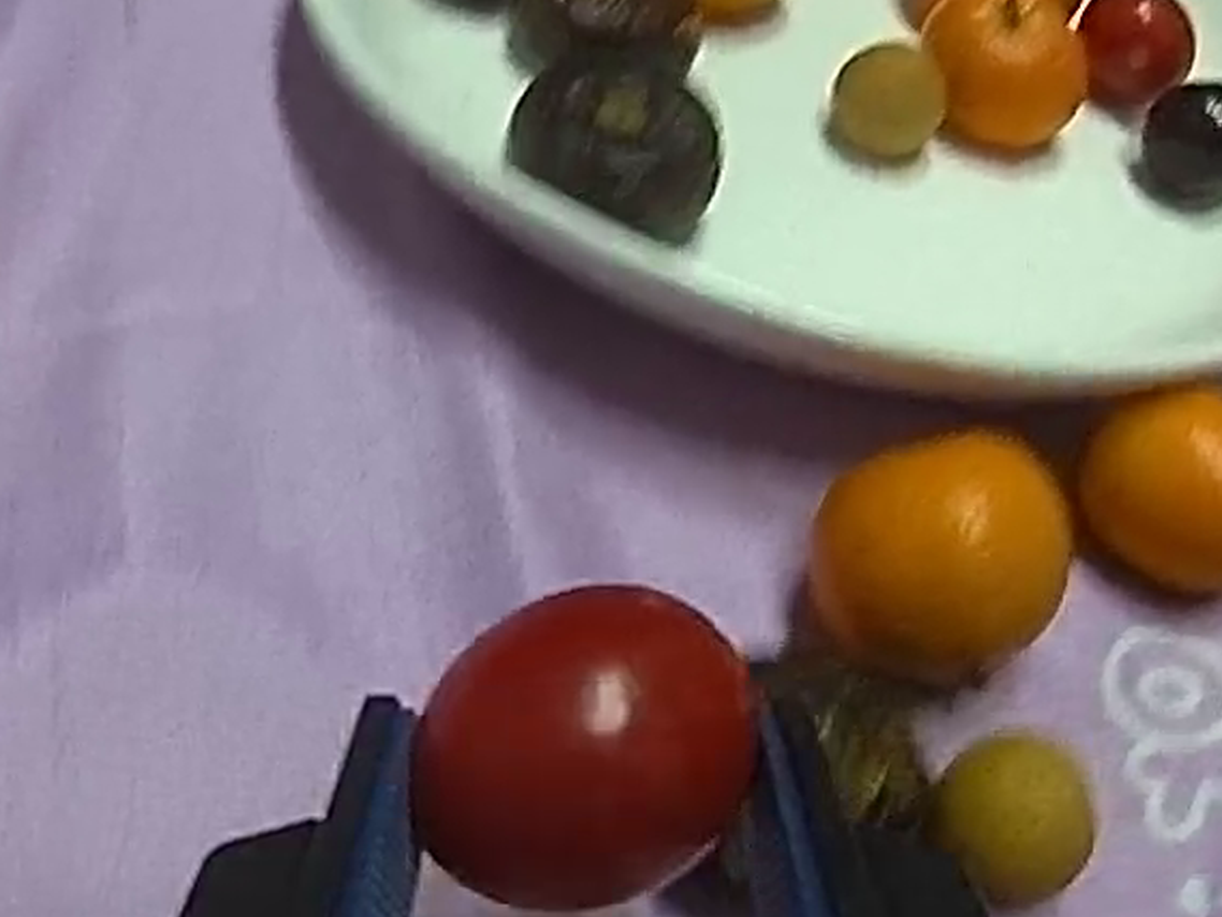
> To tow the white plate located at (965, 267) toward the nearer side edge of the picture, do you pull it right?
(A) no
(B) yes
B
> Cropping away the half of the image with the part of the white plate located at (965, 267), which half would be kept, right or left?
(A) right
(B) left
B
